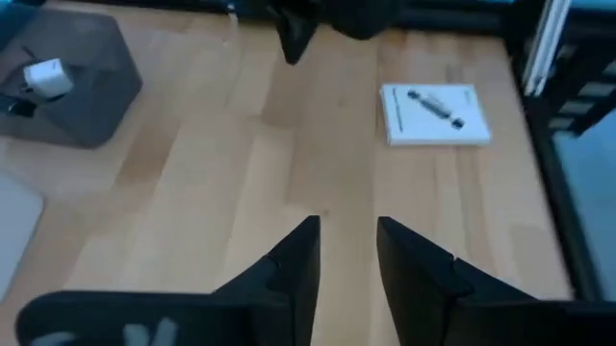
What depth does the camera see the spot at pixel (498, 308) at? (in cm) 4.5 cm
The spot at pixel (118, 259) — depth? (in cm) 29.8 cm
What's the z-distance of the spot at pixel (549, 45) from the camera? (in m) 0.406 m
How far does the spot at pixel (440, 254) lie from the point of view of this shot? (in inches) 3.0 in
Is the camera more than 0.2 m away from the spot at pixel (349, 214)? yes
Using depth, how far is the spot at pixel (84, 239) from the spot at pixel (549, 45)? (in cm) 59.7 cm
